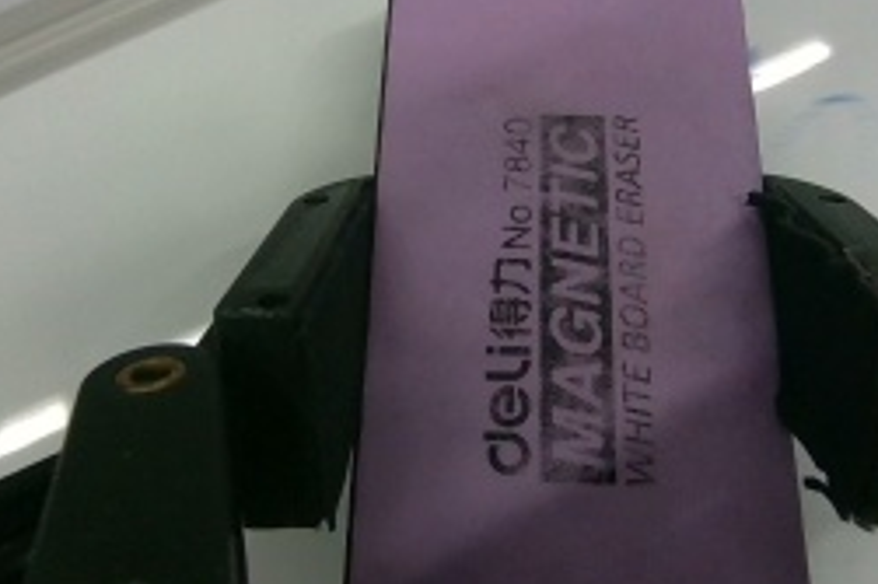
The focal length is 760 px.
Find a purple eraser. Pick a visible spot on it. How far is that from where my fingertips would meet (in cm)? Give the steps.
Where the fingertips would meet: pixel (558, 260), depth ≈ 11.4 cm
Purple eraser: pixel (578, 477), depth ≈ 7.7 cm
Forward = object depth - fingertip depth = 7.7 - 11.4 = -3.7 cm
Right of the fingertips ≈ -0.1 cm
Down from the fingertips ≈ 2.0 cm
Total distance = sqrt(forward^2 + right^2 + down^2) = sqrt((-3.7)^2 + (-0.1)^2 + 2.0^2) = 4.2 cm
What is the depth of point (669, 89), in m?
0.09
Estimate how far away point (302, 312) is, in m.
0.07
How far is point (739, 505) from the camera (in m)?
0.08
